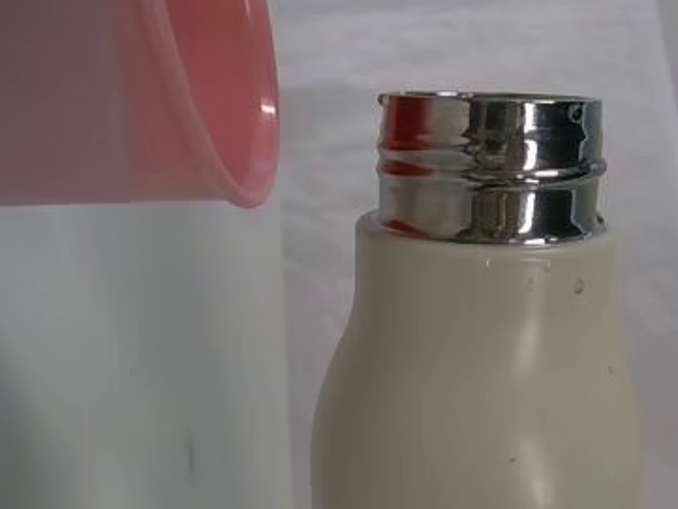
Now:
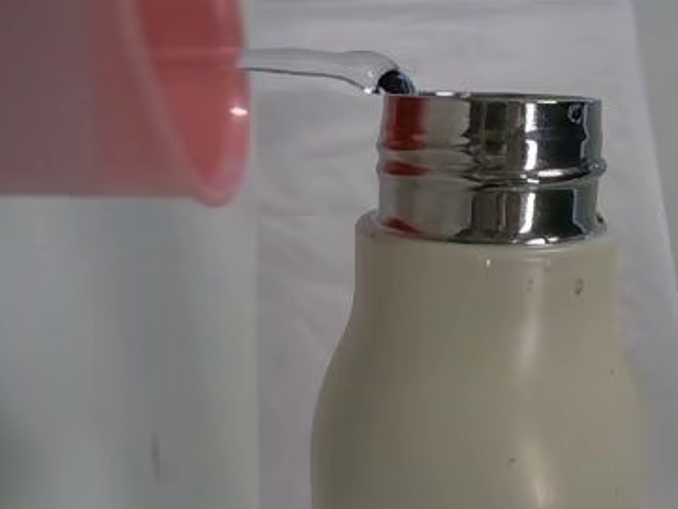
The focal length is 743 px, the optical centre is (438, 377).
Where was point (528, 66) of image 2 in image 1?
[549, 52]
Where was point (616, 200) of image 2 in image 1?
[643, 184]
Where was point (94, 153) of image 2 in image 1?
[127, 159]
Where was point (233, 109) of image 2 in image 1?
[263, 108]
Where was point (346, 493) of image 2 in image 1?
moved
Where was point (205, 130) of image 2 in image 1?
[235, 131]
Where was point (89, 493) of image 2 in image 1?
[126, 498]
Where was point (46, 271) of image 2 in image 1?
[77, 278]
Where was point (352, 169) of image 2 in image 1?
[374, 164]
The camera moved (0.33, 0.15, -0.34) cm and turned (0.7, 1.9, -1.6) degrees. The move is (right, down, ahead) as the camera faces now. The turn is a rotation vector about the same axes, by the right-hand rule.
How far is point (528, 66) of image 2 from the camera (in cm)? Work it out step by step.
Same point in image 1: (549, 52)
Lens distortion: small
With the camera's turn undone = (549, 52) rotated by (-0.7, -1.9, 1.6) degrees = (532, 67)
Shift in x = 532 − 528 = 4 px, too small to triangulate
Estimated depth ≈ 60.5 cm
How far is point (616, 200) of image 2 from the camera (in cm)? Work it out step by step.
Same point in image 1: (643, 184)
Lens distortion: small
With the camera's turn undone = (643, 184) rotated by (-0.7, -1.9, 1.6) degrees = (621, 201)
Shift in x = 621 − 616 = 5 px, too small to triangulate
Estimated depth ≈ 57.4 cm
